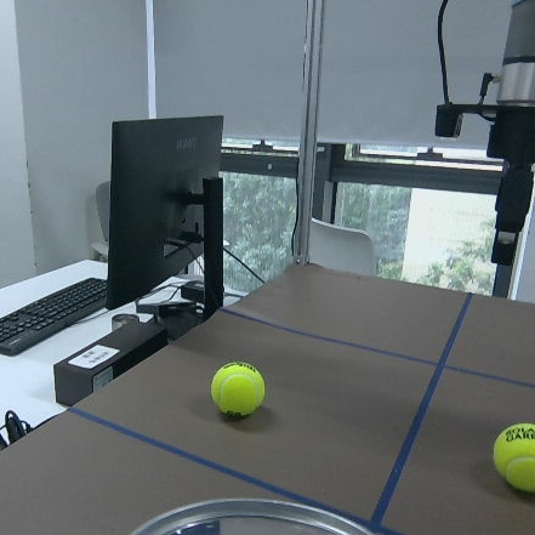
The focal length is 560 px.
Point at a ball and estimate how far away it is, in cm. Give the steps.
Position in the image: (528, 454)
Edge pixels: (530, 423), (530, 491)
Size in the image = 491 - 423 = 68 px
True size ≈ 6.8 cm
Depth = focal length · true size / size in the image = 560 · 6.8 / 68 = 56.0 cm
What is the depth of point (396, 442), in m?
0.674
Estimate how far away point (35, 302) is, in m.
1.301
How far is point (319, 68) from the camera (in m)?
1.230
